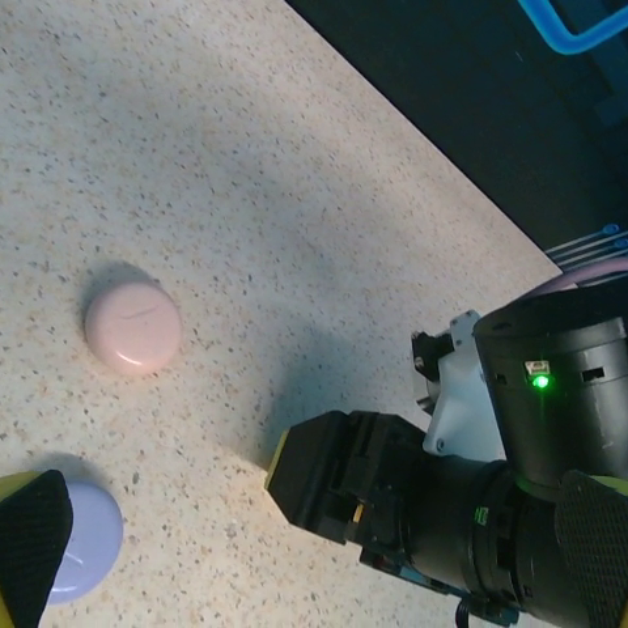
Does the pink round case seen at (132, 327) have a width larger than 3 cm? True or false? true
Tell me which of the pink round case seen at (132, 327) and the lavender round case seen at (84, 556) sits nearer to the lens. the lavender round case
